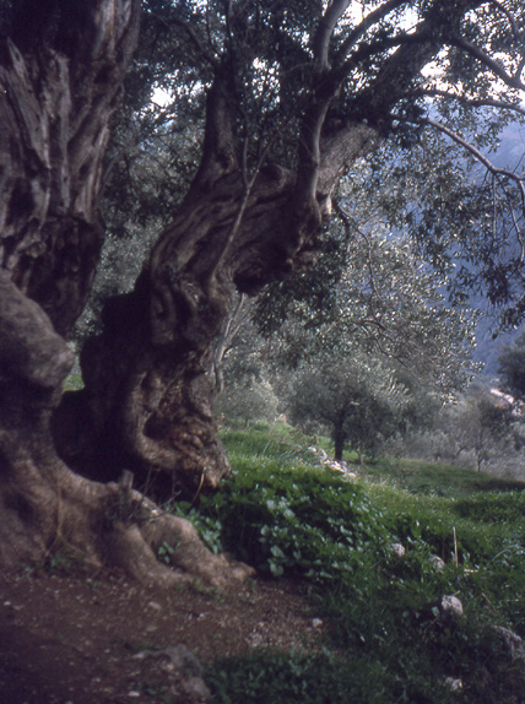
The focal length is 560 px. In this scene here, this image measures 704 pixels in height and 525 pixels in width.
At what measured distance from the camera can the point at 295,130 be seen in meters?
5.09

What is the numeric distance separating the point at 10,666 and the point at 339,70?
454 centimetres

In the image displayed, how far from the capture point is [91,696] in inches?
99.2

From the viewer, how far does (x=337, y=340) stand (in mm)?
8371

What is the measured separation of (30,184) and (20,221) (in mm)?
274

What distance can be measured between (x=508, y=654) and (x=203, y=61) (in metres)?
5.44

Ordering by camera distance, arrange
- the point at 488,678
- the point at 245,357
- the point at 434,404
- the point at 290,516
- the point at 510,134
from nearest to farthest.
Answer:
the point at 488,678 < the point at 290,516 < the point at 510,134 < the point at 434,404 < the point at 245,357

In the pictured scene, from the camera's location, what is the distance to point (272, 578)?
14.5ft

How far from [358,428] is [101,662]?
9786 millimetres

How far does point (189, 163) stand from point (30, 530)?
4.65 meters

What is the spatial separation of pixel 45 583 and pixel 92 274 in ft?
8.47

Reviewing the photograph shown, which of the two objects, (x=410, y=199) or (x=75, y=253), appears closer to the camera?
(x=75, y=253)

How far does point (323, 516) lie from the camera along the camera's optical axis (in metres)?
5.03

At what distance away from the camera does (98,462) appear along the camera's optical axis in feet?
16.0

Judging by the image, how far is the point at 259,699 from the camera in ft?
9.15

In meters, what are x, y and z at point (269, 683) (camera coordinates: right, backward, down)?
(0.03, -2.92, 1.70)

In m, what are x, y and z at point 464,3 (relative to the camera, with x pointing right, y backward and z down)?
(1.71, -4.62, -2.95)

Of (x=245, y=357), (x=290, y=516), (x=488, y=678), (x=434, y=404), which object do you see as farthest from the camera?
(x=245, y=357)

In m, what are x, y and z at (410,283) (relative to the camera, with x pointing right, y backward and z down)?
(2.27, -8.54, -1.05)

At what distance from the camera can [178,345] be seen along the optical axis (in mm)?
4771

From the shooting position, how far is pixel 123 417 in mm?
4791

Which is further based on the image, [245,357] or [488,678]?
[245,357]

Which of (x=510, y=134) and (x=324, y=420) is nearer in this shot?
(x=510, y=134)
